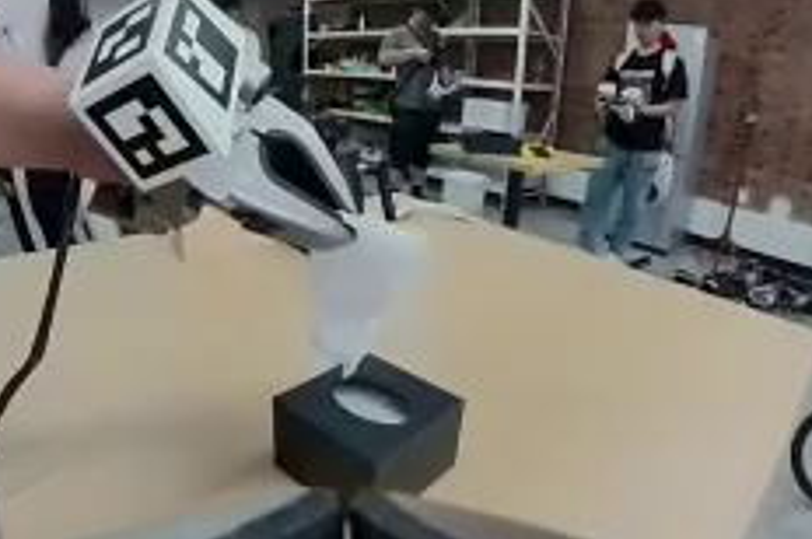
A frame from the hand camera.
Input: Tell me the width of the white tissue in the real world. (Unit: cm)
Output: 6 centimetres
Input: Distance of the tissue box seen at (330,449) relative to the white tissue seen at (362,281) (cm)?
Output: It comes to 13 centimetres.
Input: From where this photo was taken, how far away is the white tissue (cm)?
Output: Estimated at 36 centimetres.
Input: Tell me how far into the scene the tissue box sits, measured from the camera. (Unit: cm)
Output: It's about 37 centimetres away.
Input: How long would the white tissue be if I held it up to a ruler (cm)?
Output: I'd say 10 centimetres.
